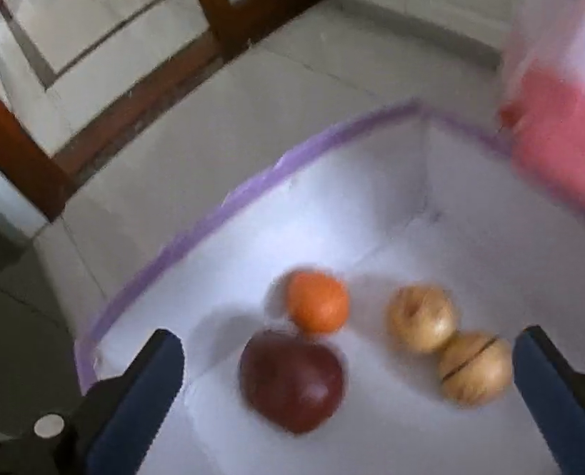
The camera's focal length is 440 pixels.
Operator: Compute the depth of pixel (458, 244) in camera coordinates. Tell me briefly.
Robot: Along the camera's viewing axis, pixel (458, 244) is 11.9 inches out.
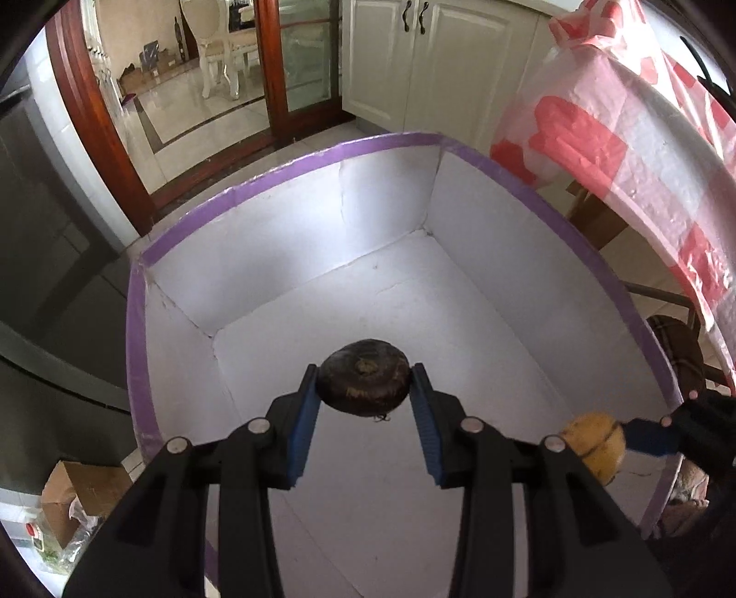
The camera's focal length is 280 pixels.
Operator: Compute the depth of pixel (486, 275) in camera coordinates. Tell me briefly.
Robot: Along the camera's viewing axis, pixel (486, 275) is 9.4 inches out.
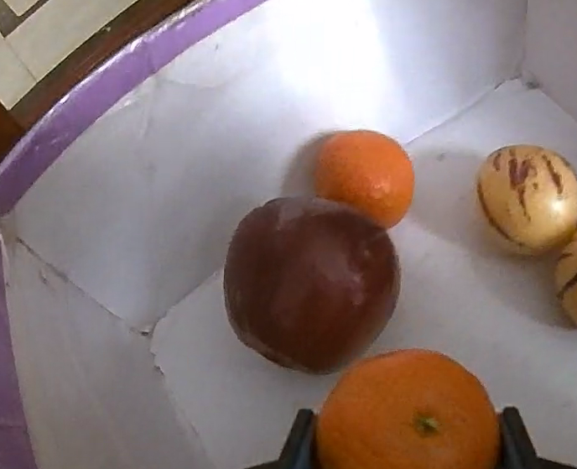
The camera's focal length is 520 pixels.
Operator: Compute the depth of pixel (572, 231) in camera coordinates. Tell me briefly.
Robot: Along the camera's viewing axis, pixel (572, 231) is 6.9 inches out.
